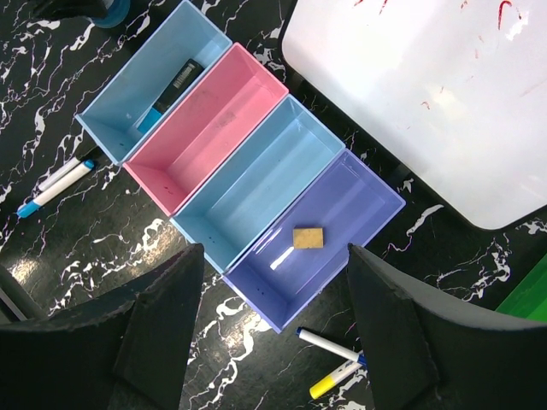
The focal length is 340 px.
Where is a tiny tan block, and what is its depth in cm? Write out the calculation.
Position in the image: (306, 238)
Endpoints: (293, 238), (322, 238)
Apparent size = 322 - 293 = 29 px
True size ≈ 3.1 cm
Distance = focal length · true size / apparent size = 340 · 3.1 / 29 = 36.3 cm
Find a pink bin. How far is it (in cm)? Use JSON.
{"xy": [234, 97], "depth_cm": 39.1}
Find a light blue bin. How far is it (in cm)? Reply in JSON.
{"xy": [291, 147], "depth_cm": 38.1}
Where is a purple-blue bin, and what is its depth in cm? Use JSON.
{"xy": [278, 278], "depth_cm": 38.1}
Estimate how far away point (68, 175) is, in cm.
42.1
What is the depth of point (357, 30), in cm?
29.7
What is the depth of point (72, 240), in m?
0.43
